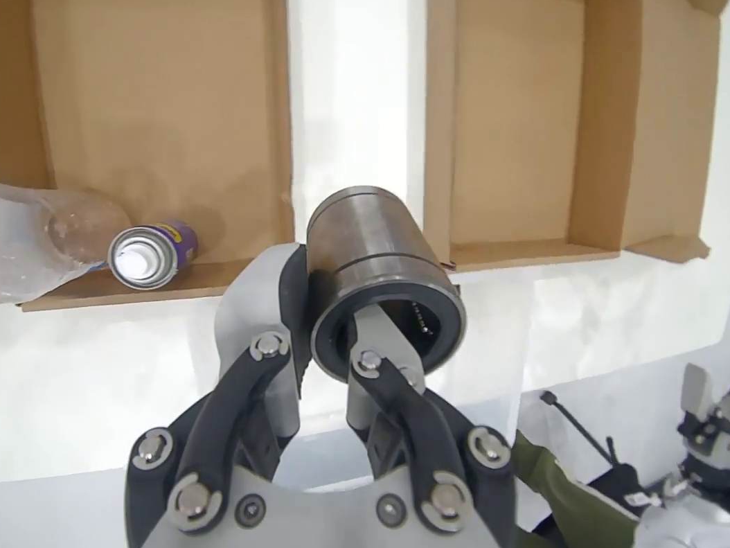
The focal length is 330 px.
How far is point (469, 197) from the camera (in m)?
0.370
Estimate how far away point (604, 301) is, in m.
0.453
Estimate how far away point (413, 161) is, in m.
0.348
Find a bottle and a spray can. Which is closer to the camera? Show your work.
Bottle: pixel (3, 241), depth ≈ 15.6 cm
Spray can: pixel (152, 251), depth ≈ 22.1 cm
Comparison: 15.6 < 22.1
Answer: bottle
